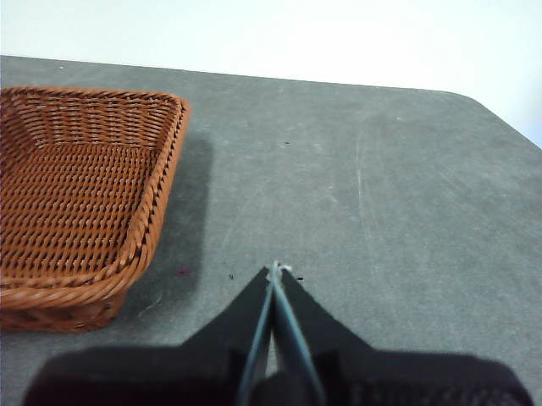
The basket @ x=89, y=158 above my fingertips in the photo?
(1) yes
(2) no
(1) yes

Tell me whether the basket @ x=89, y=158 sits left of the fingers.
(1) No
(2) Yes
(2) Yes

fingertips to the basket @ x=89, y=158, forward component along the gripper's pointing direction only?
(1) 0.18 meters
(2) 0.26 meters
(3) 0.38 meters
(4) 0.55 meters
(2) 0.26 meters

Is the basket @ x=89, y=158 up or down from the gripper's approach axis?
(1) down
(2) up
(1) down

